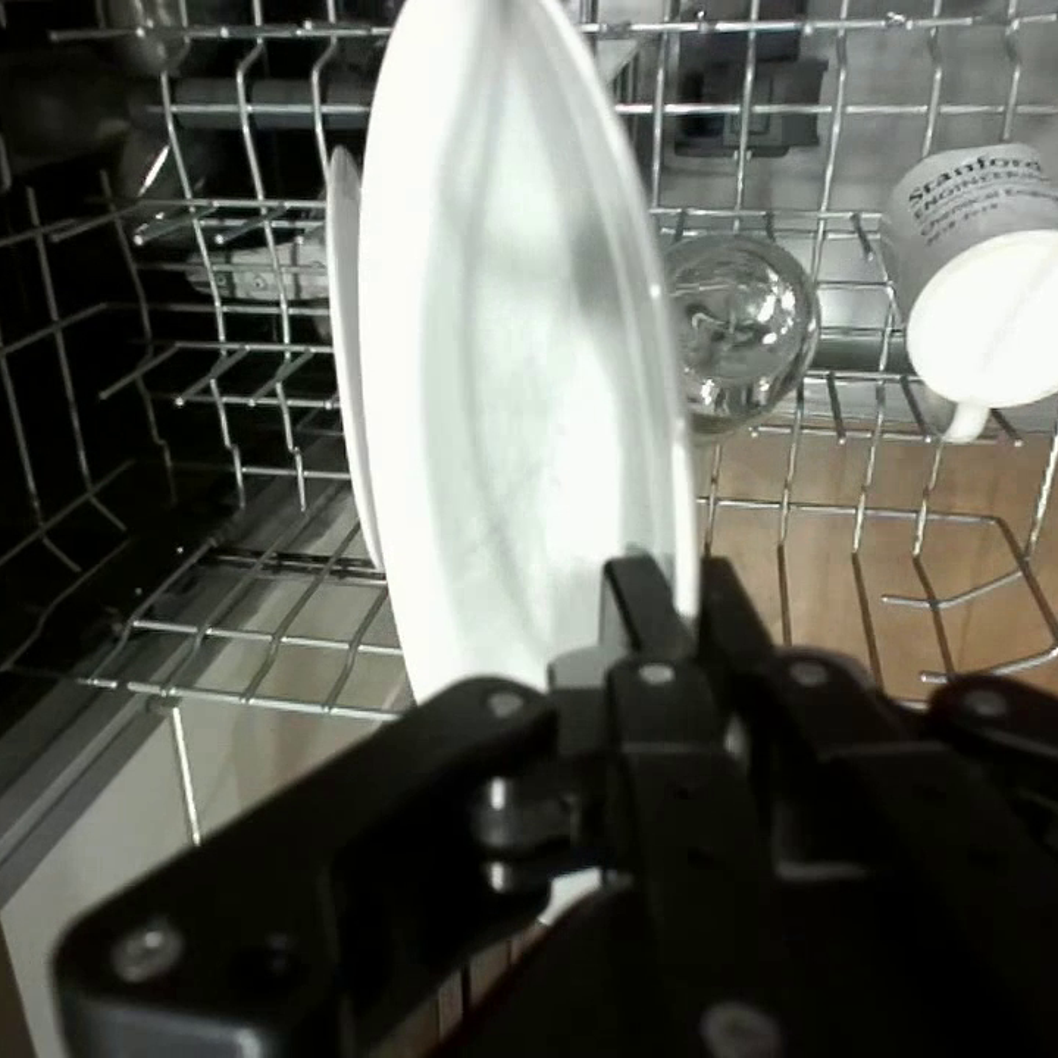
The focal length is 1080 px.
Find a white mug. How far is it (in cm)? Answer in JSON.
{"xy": [1008, 284], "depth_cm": 42.7}
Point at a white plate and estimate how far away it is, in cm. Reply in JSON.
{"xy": [525, 413], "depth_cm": 18.9}
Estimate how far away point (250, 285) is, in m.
0.638
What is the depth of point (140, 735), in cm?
59.8
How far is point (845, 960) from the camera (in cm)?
8.6
